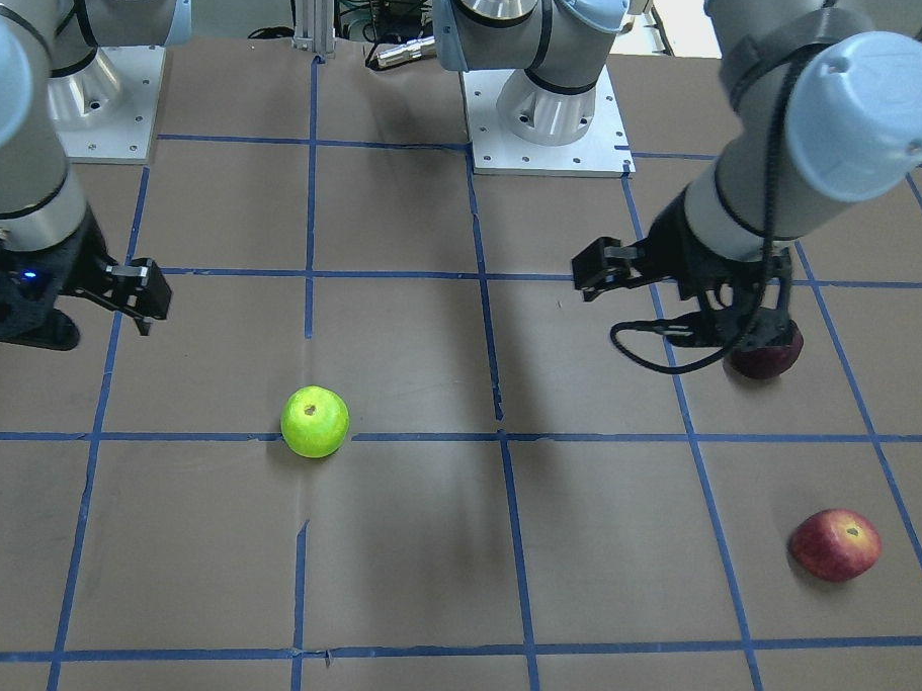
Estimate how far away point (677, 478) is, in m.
0.849
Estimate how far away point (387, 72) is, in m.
1.161
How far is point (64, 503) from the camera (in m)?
0.800
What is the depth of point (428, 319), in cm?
94.4
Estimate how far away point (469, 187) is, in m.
1.062
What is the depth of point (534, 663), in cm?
73.9
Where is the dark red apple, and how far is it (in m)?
(748, 362), 0.888 m
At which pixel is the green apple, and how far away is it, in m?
(315, 421), 0.791 m
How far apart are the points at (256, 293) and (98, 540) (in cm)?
36.3
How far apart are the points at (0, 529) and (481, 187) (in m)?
0.781
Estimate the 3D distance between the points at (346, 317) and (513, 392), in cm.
23.8
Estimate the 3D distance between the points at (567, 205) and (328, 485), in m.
0.551
